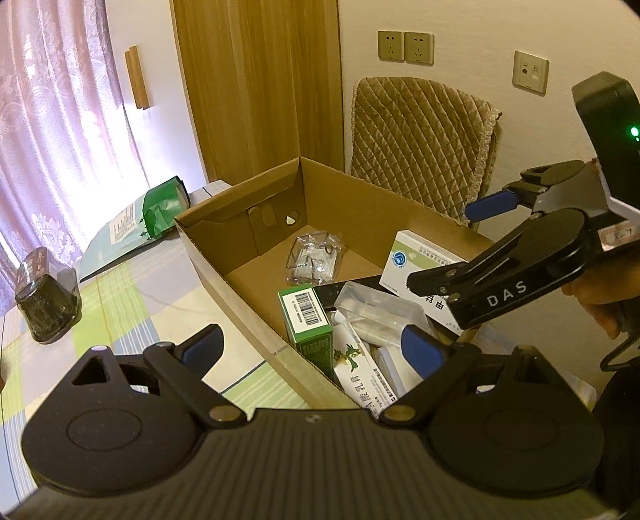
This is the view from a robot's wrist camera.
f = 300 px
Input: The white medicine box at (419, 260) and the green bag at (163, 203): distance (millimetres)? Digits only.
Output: 443
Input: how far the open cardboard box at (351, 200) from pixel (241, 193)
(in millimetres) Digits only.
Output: 148
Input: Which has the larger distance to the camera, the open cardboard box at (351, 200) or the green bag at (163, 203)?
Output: green bag
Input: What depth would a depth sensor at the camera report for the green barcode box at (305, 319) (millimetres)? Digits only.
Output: 228
